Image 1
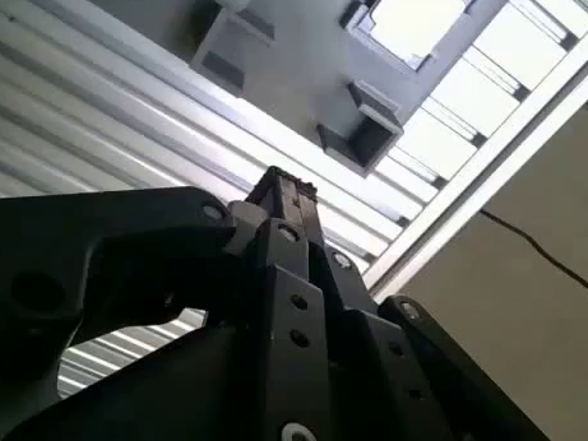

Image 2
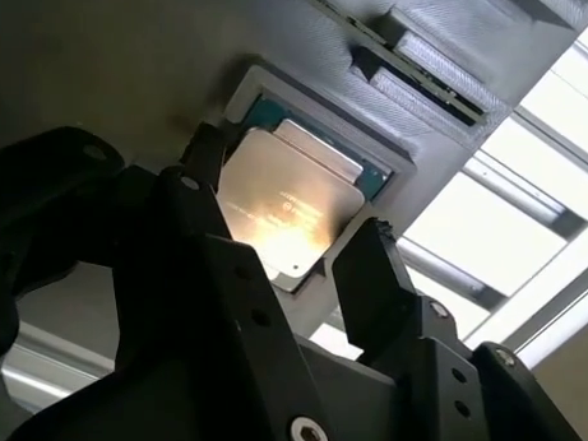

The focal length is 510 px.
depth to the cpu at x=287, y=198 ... 5.9 inches
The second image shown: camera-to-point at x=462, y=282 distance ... 7.7 inches
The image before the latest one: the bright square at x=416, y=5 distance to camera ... 11.3 inches
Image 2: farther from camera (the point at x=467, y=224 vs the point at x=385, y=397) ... The point at x=467, y=224
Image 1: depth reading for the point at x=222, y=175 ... 14.1 inches
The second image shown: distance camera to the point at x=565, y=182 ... 7.0 inches
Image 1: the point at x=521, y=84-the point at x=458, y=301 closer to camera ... The point at x=521, y=84
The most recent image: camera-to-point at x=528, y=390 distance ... 4.0 inches
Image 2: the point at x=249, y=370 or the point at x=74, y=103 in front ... The point at x=249, y=370
